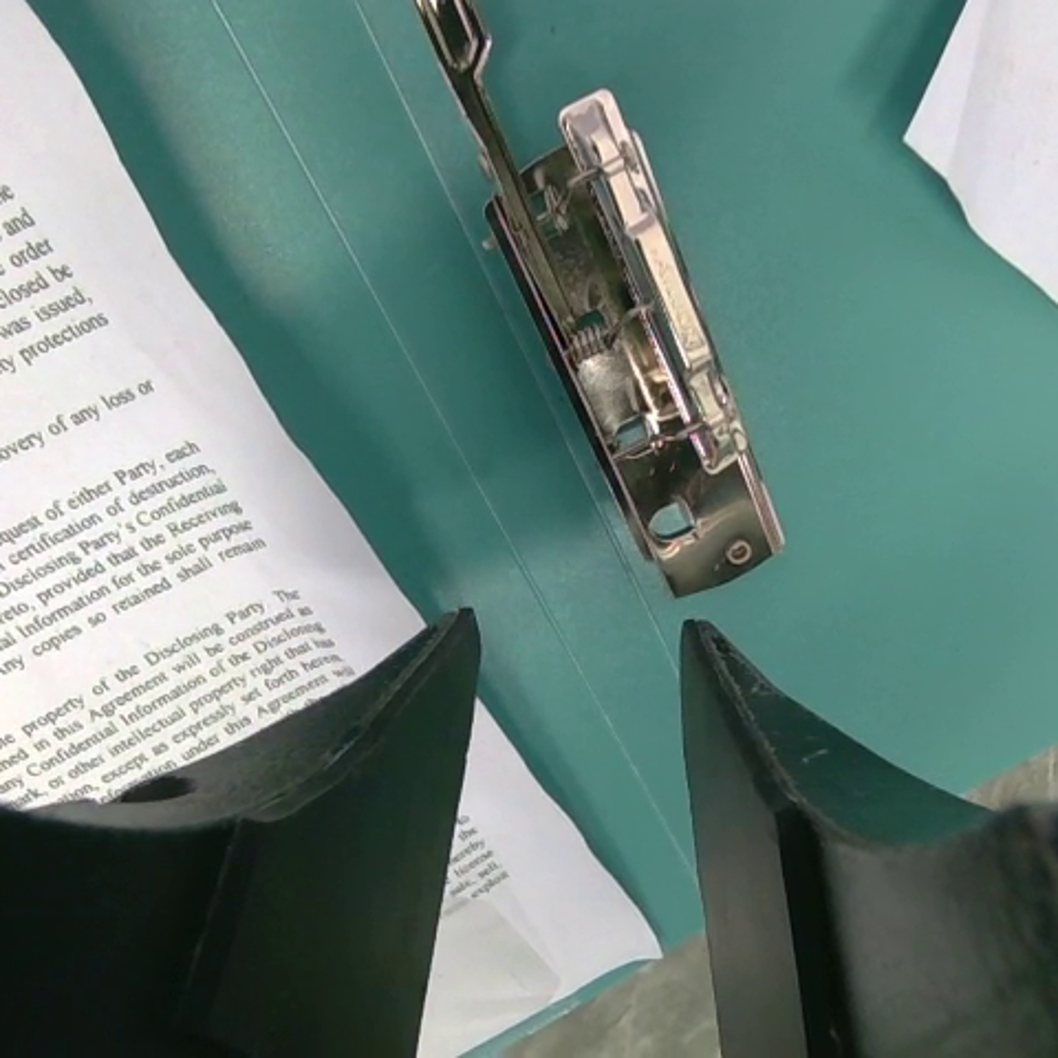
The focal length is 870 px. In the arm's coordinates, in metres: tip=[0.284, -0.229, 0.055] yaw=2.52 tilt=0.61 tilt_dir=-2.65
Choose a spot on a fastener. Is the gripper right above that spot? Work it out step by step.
Fastener: at (644, 422)
Spot straight below the gripper: (528, 554)
Gap right in the image ≈ 0.023 m
Gap up in the image ≈ 0.030 m
Image right, in the arm's axes = (cos(yaw), sin(yaw)) = (cos(2.52), sin(2.52)) = (-0.813, 0.582)
Image up, in the arm's axes = (-sin(yaw), cos(yaw)) = (-0.582, -0.813)
Move = gap right * image right + gap up * image up = 0.023 * (-0.813, 0.582) + 0.030 * (-0.582, -0.813) = (-0.036, -0.011) m
Goal = tip + move = (0.284, -0.229) + (-0.036, -0.011) = (0.248, -0.240) m
Length of the move = sqrt((-0.036)^2 + (-0.011)^2) = 0.038 m
Lined up (within 0.02 m)? 0.038 >= 0.02, so no
